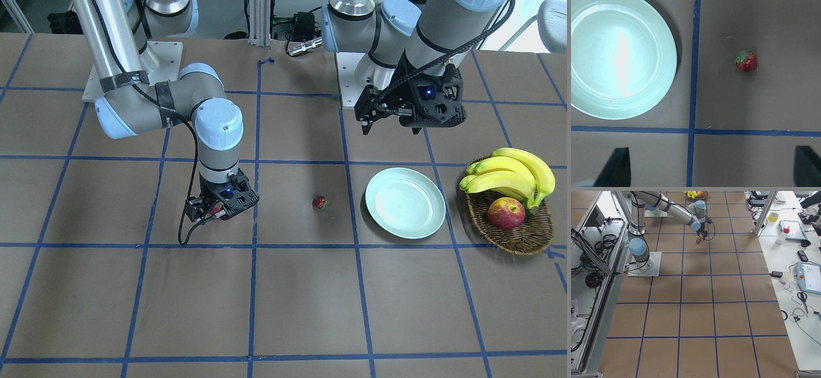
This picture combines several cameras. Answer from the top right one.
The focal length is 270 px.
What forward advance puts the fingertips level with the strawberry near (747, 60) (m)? Looks like 0.261 m.
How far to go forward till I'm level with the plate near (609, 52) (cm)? Close to 27.2 cm.
